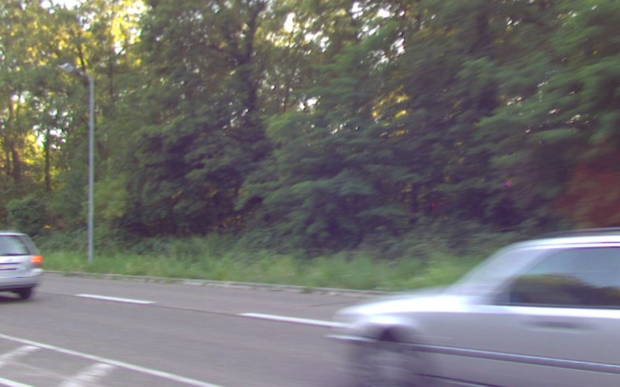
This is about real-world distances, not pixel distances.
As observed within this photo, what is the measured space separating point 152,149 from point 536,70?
19809 mm

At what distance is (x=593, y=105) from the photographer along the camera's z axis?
15.9 metres

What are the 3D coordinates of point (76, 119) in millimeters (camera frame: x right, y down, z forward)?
(-12461, -3847, 38471)

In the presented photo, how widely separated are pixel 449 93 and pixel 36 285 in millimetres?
14515

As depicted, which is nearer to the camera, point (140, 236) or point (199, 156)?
point (199, 156)

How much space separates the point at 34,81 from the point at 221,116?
1455 centimetres

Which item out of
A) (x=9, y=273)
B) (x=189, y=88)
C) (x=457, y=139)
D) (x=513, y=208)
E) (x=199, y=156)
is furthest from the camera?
(x=189, y=88)

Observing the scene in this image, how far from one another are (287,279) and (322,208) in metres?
6.99

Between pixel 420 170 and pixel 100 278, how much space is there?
11.0m

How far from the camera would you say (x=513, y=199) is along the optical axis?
2029cm

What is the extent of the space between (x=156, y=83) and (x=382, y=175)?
58.9 ft

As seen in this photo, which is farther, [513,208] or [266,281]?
[513,208]

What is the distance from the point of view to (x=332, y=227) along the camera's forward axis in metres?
25.1

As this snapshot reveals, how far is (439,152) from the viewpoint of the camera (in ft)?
73.4

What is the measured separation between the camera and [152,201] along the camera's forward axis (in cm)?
3227

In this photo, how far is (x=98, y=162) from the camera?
42.9 m

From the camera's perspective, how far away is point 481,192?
70.5 ft

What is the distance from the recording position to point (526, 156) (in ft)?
58.1

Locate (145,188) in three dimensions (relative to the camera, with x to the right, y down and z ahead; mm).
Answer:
(-7604, -214, 32926)

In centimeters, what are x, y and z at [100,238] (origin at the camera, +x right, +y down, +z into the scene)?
(-961, 204, 3272)

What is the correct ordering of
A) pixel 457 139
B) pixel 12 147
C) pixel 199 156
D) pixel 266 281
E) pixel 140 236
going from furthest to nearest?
pixel 12 147
pixel 140 236
pixel 199 156
pixel 457 139
pixel 266 281

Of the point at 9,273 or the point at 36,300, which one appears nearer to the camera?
the point at 9,273

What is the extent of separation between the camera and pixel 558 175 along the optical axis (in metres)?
18.5
